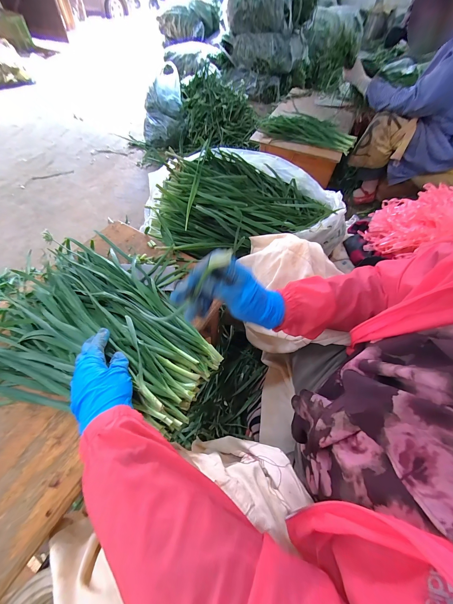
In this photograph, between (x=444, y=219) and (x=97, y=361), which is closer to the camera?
(x=97, y=361)

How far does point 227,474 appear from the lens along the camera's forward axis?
30.3 centimetres

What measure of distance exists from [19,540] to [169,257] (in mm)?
519

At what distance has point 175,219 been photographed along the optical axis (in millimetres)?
640

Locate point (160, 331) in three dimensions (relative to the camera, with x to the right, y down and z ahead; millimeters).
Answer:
(-120, 53, 422)

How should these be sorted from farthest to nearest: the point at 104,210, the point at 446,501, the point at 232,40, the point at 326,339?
the point at 232,40 > the point at 104,210 > the point at 326,339 > the point at 446,501

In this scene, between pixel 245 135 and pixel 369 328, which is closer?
pixel 369 328

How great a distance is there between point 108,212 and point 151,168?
1.630 feet

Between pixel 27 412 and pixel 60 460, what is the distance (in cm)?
10.3

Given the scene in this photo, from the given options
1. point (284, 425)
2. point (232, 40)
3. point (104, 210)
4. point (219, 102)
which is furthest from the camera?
point (232, 40)

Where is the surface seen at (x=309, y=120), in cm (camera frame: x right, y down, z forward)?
(40.1, -87.2, 112.0)

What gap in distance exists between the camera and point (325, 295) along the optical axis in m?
0.334

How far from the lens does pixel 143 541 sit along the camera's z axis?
181mm

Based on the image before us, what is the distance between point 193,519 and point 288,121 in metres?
1.489

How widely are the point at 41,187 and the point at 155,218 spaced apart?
1.202 meters

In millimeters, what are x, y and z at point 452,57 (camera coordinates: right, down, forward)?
(908, -983, 935)

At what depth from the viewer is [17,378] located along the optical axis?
1.315 feet

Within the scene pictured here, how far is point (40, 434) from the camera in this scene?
1.185 ft

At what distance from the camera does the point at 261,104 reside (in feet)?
6.844

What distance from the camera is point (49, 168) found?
145.4cm

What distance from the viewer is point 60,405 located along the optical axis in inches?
14.38

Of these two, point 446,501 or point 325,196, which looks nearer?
point 446,501

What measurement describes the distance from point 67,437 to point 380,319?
18.80 inches
